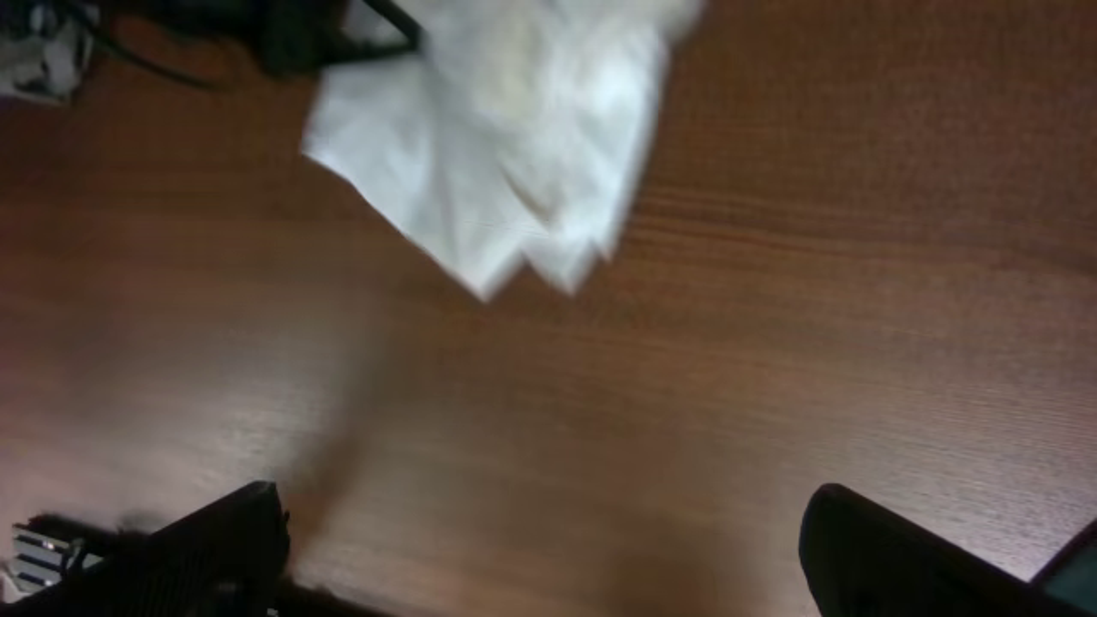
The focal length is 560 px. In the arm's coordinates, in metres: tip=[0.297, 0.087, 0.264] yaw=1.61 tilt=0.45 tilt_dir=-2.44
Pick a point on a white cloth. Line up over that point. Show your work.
White cloth: pixel (482, 134)
Going straight down, the gripper lands at: (668, 332)
Error right in the picture ≈ -0.125 m
Error up in the picture ≈ 0.129 m
Picture right, in the arm's axes = (cos(yaw), sin(yaw)) = (cos(1.61), sin(1.61)) = (-0.039, 0.999)
Picture up, in the arm's axes = (-sin(yaw), cos(yaw)) = (-0.999, -0.039)
Move = error right · picture right + error up · picture up = -0.125 · (-0.039, 0.999) + 0.129 · (-0.999, -0.039) = (-0.124, -0.130) m
Goal = tip + move = (0.297, 0.087) + (-0.124, -0.130) = (0.173, -0.043) m
Length of the move = √((-0.124)² + (-0.130)²) = 0.180 m
Lined up already (within 0.02 m)? 0.180 ≥ 0.02, so no
